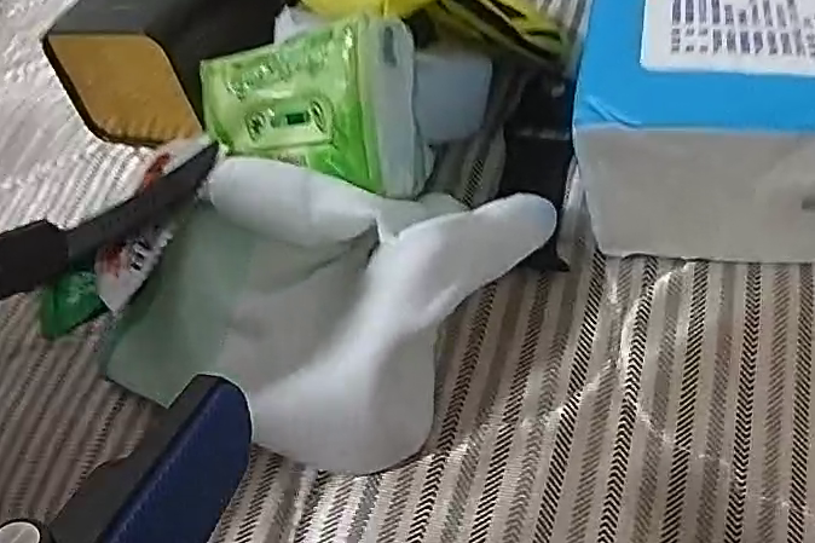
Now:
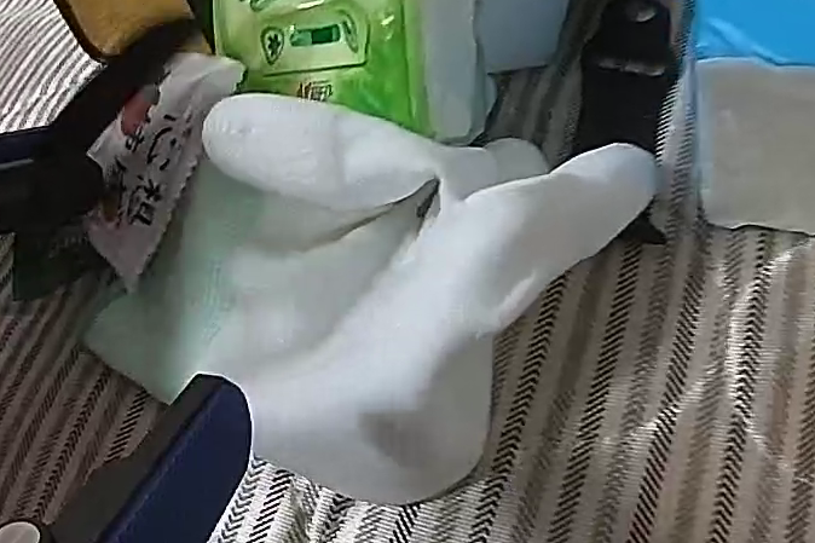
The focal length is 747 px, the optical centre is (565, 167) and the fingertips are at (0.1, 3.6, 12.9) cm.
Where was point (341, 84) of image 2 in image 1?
[312, 156]
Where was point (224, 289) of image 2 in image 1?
[223, 319]
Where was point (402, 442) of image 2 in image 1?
[365, 425]
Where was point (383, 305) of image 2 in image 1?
[343, 319]
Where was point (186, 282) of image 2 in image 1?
[190, 315]
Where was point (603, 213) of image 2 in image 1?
[508, 243]
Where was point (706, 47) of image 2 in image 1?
[581, 117]
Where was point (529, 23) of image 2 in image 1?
[458, 104]
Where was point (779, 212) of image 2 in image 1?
[654, 241]
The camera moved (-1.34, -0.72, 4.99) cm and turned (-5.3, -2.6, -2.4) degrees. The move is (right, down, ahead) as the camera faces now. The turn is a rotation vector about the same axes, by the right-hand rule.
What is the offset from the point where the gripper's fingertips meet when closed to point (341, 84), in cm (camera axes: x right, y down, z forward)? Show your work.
Same point in image 1: (312, 156)
Lens distortion: too large to triangulate
Estimated depth ≈ 15.4 cm
Right of the camera ≈ -4.8 cm
Down from the camera ≈ -1.8 cm
Offset = (right, down, depth) − fingertips = (-4.8, -1.8, 15.4) − (0.1, 3.6, 12.9) = (-4.9, -5.4, 2.5) cm
Would the fingertips close on that exact spot? no
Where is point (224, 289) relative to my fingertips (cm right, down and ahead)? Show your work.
Same point in image 1: (223, 319)
Lens distortion: too large to triangulate
Estimated depth ≈ 15.1 cm
Right of the camera ≈ -7.5 cm
Down from the camera ≈ 2.7 cm
Offset = (right, down, depth) − fingertips = (-7.5, 2.7, 15.1) − (0.1, 3.6, 12.9) = (-7.6, -0.9, 2.2) cm
Would the fingertips close on that exact spot? no
